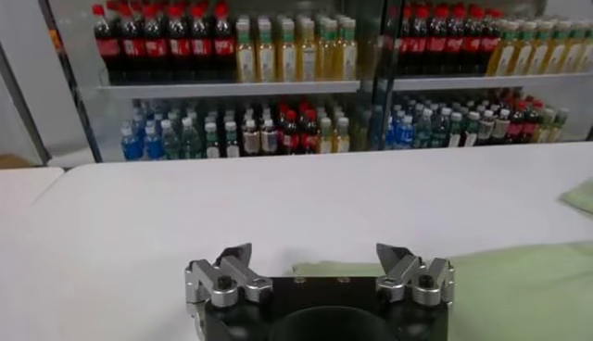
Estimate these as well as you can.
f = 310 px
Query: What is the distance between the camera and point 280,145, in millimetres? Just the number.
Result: 1195
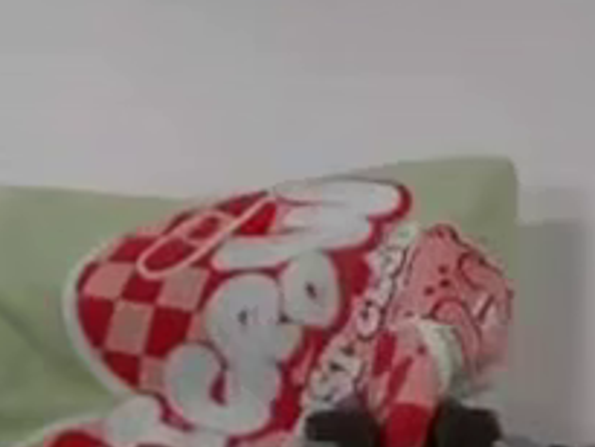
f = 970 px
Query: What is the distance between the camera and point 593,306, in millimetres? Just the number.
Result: 252
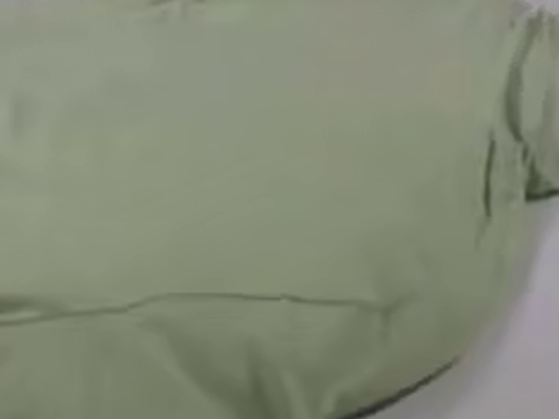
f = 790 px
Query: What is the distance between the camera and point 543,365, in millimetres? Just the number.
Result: 260
